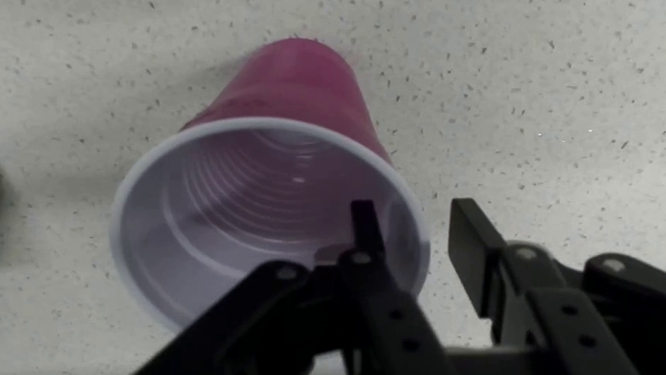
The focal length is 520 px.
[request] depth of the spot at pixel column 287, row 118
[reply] 0.126 meters
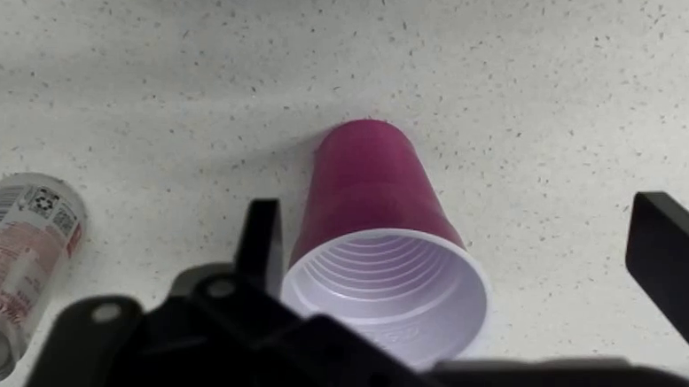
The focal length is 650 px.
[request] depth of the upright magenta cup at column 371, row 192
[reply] 0.282 meters
